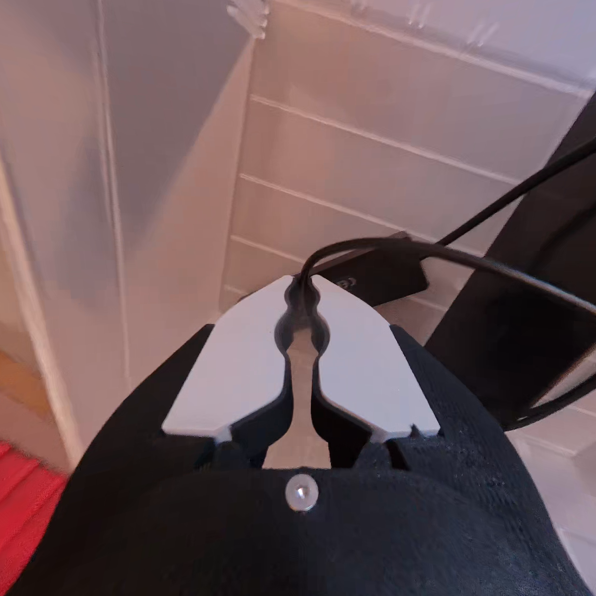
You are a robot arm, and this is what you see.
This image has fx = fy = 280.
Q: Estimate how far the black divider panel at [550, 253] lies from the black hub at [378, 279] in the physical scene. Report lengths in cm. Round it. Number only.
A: 7
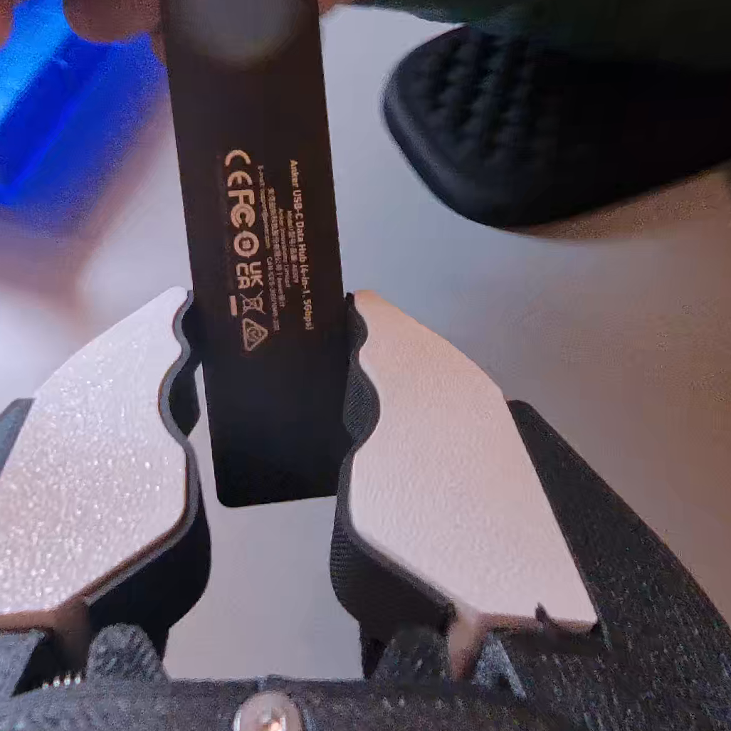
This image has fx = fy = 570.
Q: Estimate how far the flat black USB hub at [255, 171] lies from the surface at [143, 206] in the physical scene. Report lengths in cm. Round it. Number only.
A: 18
